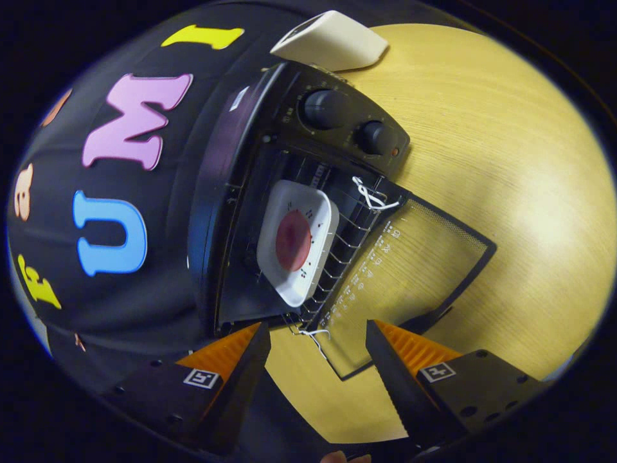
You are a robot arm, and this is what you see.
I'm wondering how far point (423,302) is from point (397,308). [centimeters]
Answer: 4.0 cm.
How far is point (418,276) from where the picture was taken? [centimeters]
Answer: 22.1 cm.
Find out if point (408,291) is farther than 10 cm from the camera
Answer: Yes.
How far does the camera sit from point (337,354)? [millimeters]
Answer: 314 mm.
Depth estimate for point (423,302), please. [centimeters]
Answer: 21.2 cm.
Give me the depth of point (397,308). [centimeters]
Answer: 24.0 cm.
